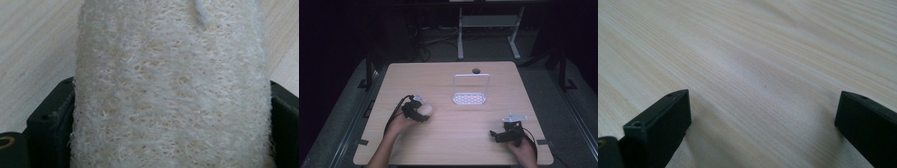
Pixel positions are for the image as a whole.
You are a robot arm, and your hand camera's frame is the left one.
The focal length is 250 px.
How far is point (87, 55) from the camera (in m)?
0.073
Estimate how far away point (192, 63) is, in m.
0.065
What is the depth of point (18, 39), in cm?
12.4
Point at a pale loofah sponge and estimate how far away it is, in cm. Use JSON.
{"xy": [170, 93], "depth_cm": 6.3}
